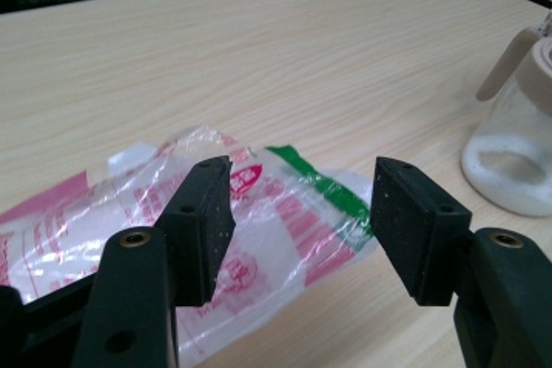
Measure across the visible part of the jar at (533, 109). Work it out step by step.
Physical span ≈ 12.6 cm
Edges: (533, 30), (533, 216)
Span in pixels = 216 − 30 = 186 px
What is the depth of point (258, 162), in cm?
18.6
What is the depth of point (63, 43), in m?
0.34
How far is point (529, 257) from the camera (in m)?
0.07
